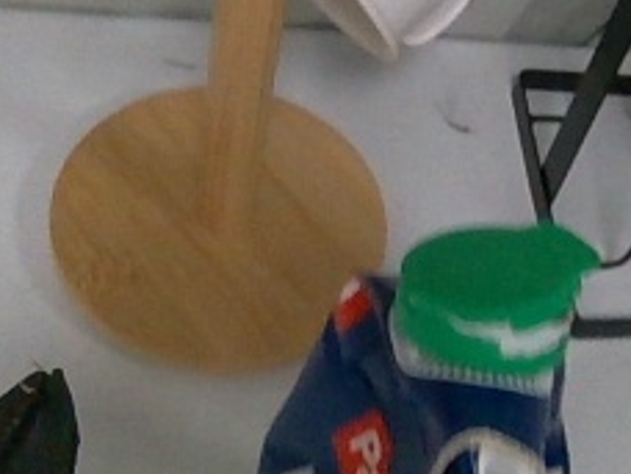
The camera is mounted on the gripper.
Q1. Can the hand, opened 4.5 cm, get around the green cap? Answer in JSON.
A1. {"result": true}

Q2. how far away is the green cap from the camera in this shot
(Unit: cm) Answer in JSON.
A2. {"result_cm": 18.3}

